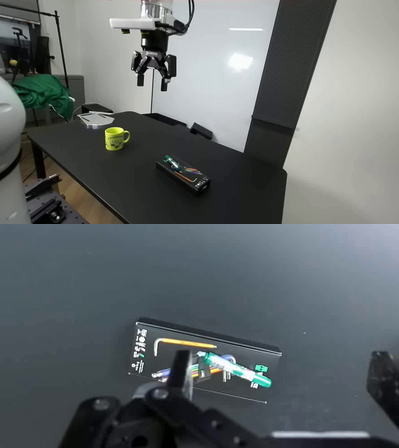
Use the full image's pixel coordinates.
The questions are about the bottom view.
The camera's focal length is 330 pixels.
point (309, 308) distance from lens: 55 centimetres
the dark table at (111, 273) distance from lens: 55 centimetres
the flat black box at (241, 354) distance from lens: 54 centimetres
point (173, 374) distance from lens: 13 centimetres
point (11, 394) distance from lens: 64 centimetres
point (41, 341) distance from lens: 60 centimetres
